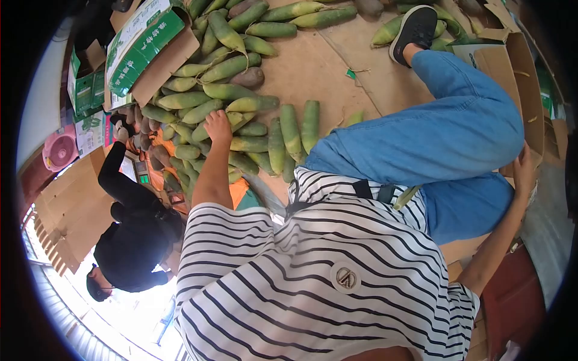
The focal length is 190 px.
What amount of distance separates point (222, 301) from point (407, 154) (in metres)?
0.289

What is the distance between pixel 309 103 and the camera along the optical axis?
1.846 ft

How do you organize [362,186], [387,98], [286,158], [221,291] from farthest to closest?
1. [286,158]
2. [387,98]
3. [362,186]
4. [221,291]

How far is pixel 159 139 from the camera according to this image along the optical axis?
0.819 m

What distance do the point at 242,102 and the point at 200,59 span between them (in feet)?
0.784

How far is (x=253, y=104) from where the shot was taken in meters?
0.563

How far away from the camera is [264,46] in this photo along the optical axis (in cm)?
50.3

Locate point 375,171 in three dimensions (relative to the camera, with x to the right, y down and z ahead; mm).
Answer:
(123, -8, 282)

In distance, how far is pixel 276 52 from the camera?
52.4cm

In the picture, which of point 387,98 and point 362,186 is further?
point 387,98

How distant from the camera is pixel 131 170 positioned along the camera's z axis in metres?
0.913

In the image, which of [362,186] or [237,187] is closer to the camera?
[362,186]

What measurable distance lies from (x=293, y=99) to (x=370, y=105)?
27.0cm

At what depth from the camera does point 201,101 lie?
21.43 inches

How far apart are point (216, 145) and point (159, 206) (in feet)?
2.049

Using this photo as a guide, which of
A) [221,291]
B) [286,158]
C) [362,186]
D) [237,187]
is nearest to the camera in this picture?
[221,291]

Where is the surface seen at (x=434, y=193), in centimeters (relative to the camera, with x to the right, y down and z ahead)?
(32.2, 4.1, 35.3)

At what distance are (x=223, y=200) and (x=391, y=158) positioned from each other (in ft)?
0.965

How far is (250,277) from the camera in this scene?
0.139 meters

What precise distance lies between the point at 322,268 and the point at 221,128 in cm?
47.1

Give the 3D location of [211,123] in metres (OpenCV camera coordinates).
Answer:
(-0.265, -0.159, 0.497)

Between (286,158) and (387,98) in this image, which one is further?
(286,158)

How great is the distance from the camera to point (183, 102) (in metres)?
0.529
